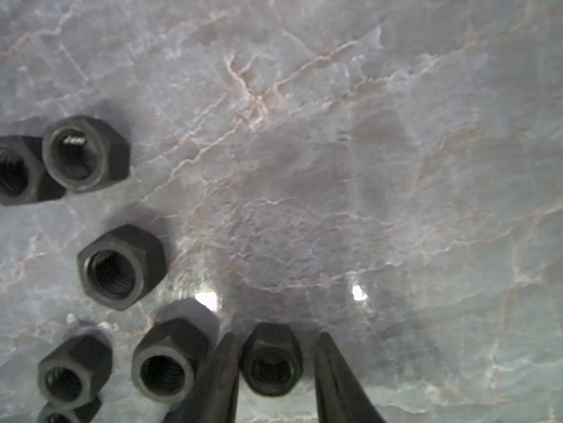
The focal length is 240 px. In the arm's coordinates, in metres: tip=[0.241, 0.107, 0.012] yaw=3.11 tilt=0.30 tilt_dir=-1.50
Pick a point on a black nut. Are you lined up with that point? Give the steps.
Black nut: at (271, 352)
Spot straight below the gripper: (273, 350)
Error right in the image: about -0.001 m
Error up in the image: about 0.006 m
Image right, in the arm's axes = (cos(yaw), sin(yaw)) = (cos(3.11), sin(3.11)) = (-1.000, 0.032)
Image up, in the arm's axes = (-sin(yaw), cos(yaw)) = (-0.032, -1.000)
Move = error right * image right + error up * image up = -0.001 * (-1.000, 0.032) + 0.006 * (-0.032, -1.000) = (0.001, -0.006) m
Target = tip + move = (0.241, 0.107) + (0.001, -0.006) = (0.242, 0.101) m
Distance to move = sqrt(0.001^2 + (-0.006)^2) = 0.006 m
Lined up (within 0.02 m)? 0.006 < 0.02, so yes
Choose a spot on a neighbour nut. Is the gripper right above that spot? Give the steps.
Neighbour nut: at (170, 352)
Spot straight below the gripper: (273, 350)
Error right in the image: about -0.035 m
Error up in the image: about 0.008 m
Image right, in the arm's axes = (cos(yaw), sin(yaw)) = (cos(3.11), sin(3.11)) = (-1.000, 0.032)
Image up, in the arm's axes = (-sin(yaw), cos(yaw)) = (-0.032, -1.000)
Move = error right * image right + error up * image up = -0.035 * (-1.000, 0.032) + 0.008 * (-0.032, -1.000) = (0.035, -0.009) m
Target = tip + move = (0.241, 0.107) + (0.035, -0.009) = (0.276, 0.098) m
Distance to move = sqrt(0.035^2 + (-0.009)^2) = 0.036 m
Lined up (within 0.02 m)? 0.036 >= 0.02, so no
